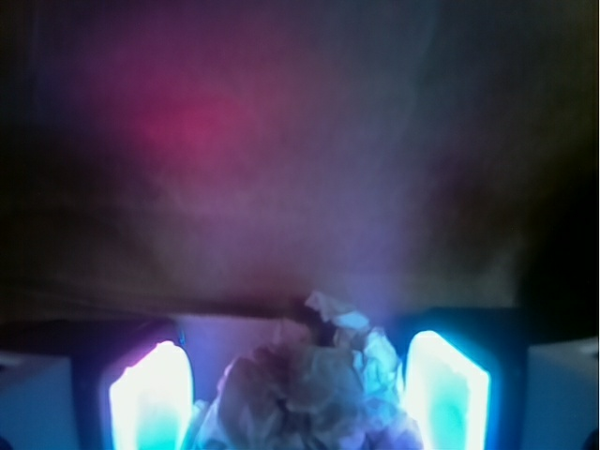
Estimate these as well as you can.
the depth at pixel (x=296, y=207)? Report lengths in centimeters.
Approximately 10.3 cm.
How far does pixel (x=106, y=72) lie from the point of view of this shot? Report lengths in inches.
3.8 in or so.
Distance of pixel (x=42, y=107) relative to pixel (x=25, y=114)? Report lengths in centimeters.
About 0.7 cm, straight-line.
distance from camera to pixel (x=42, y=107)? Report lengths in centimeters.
Close to 9.7 cm.
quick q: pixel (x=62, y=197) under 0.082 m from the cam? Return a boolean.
false
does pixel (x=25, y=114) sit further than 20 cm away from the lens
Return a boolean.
false
